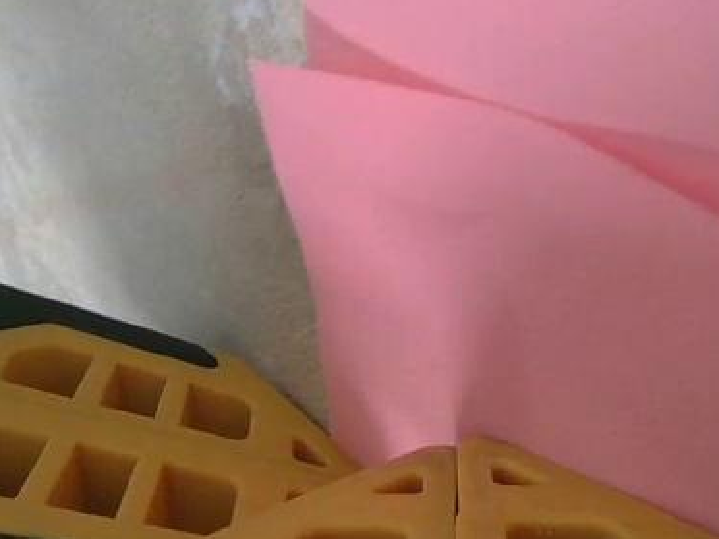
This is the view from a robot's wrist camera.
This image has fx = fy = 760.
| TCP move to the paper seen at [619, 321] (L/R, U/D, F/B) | 0.6 inches right, 1.2 inches up, 0.4 inches back |
